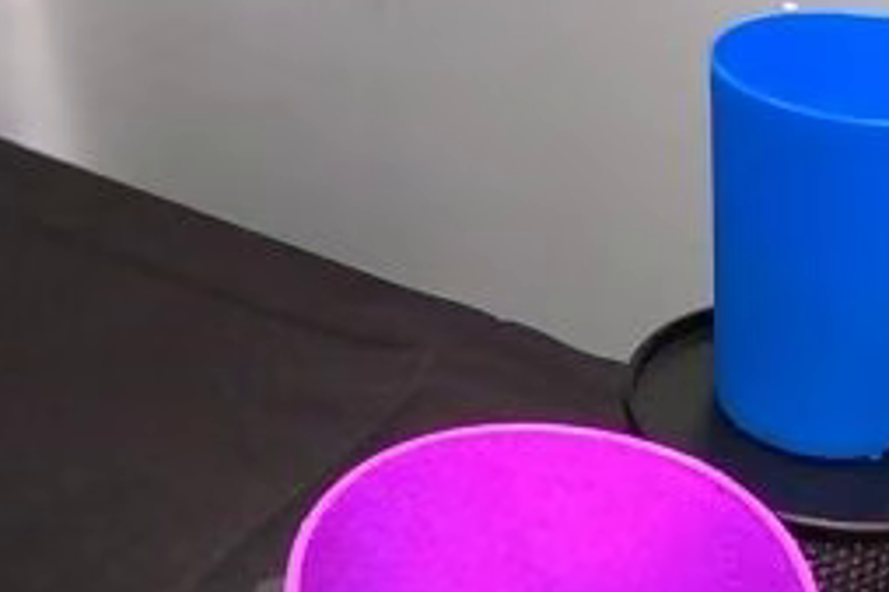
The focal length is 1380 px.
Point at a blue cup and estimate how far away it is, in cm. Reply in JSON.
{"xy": [866, 124], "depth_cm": 24.8}
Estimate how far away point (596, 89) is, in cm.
79.7
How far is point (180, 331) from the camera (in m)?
0.503
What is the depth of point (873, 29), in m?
0.298
